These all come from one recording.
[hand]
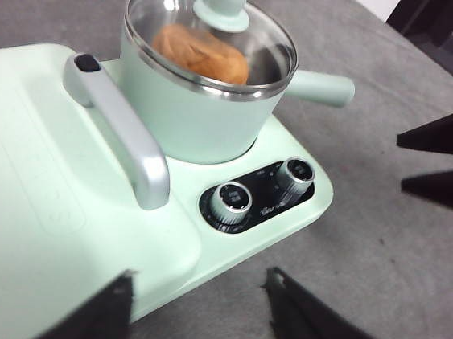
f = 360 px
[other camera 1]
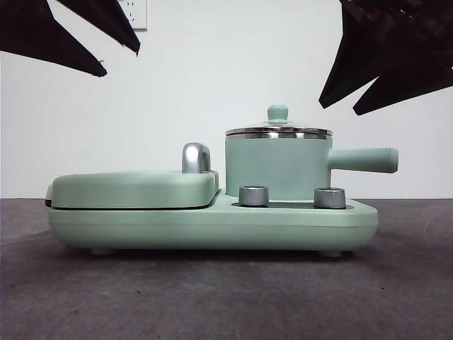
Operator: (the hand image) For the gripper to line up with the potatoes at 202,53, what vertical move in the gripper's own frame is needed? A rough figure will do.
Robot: Up 74mm.
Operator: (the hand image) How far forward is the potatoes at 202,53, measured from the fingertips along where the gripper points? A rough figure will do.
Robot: 232mm.
